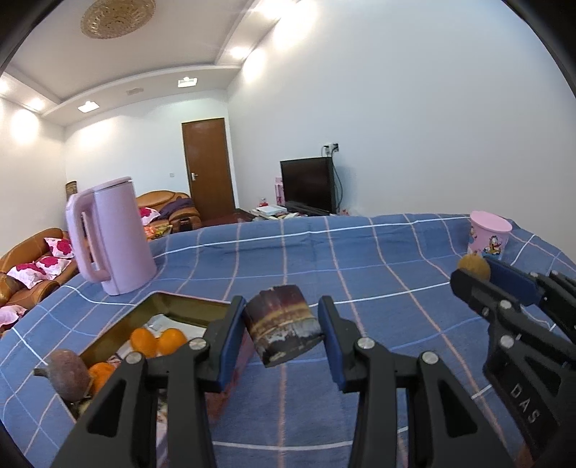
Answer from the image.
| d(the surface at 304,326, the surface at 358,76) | 167.2 cm |
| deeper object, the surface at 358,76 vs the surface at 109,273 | the surface at 358,76 |
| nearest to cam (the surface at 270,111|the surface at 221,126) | the surface at 270,111 |
